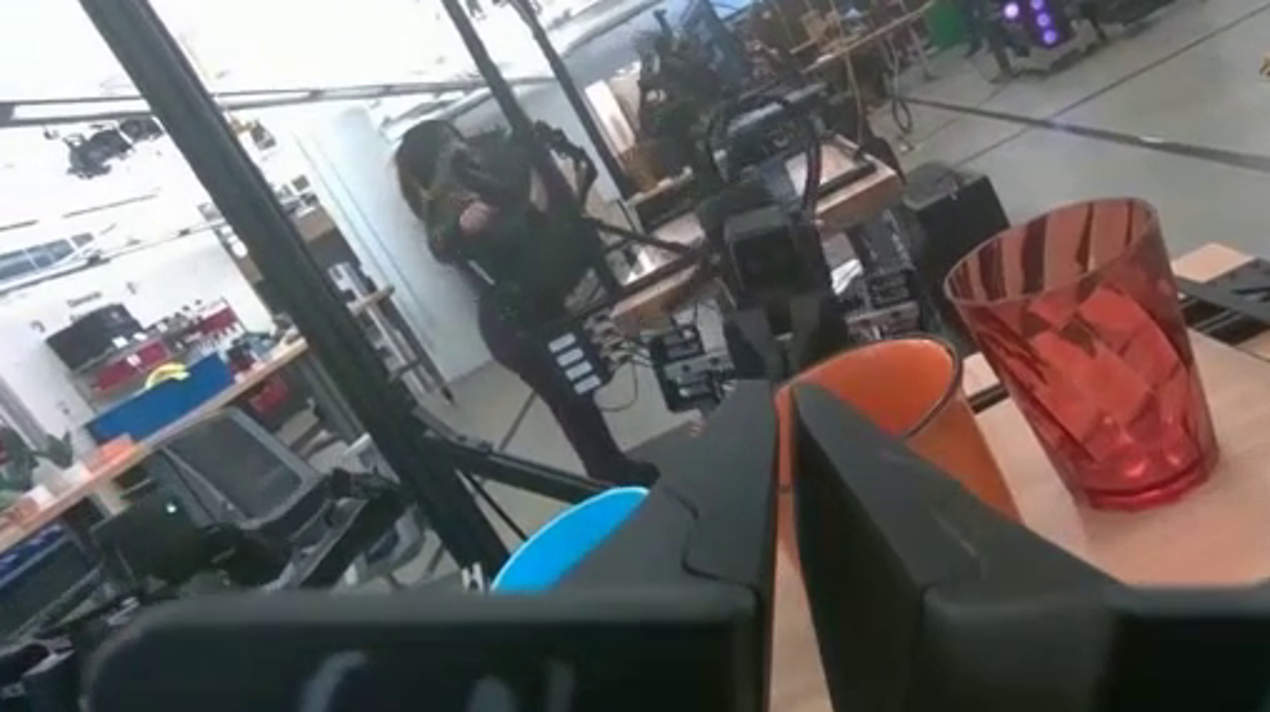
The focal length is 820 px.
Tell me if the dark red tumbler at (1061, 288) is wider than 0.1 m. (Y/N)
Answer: N
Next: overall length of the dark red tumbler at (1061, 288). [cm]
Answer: About 12.9 cm.
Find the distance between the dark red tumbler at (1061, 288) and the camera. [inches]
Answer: It's 12.5 in away.
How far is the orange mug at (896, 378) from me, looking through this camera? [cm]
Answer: Roughly 37.9 cm from the viewpoint.
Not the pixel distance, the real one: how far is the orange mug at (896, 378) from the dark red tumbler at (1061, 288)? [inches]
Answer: My estimate is 3.6 in.
